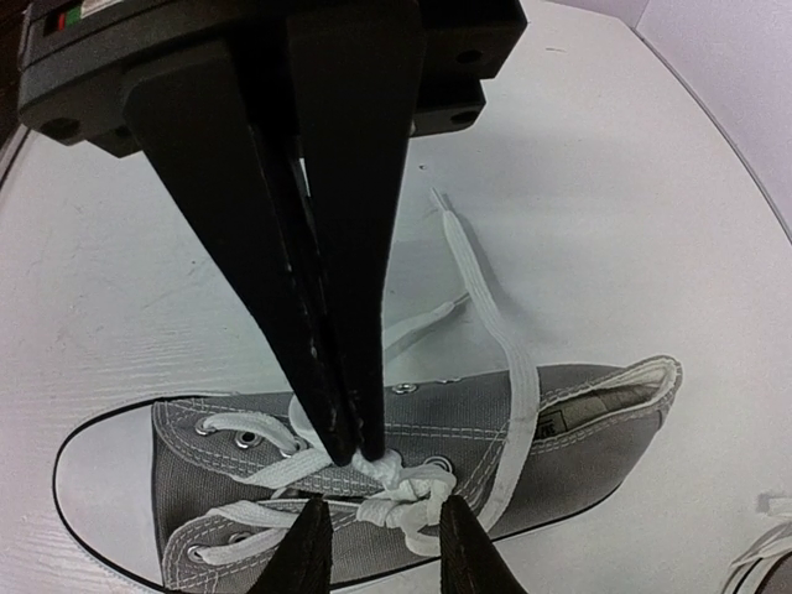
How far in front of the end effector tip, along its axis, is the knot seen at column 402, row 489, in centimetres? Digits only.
2.1
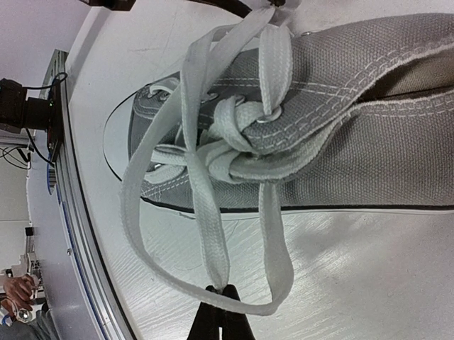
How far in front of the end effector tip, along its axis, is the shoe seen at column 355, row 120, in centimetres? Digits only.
0.6
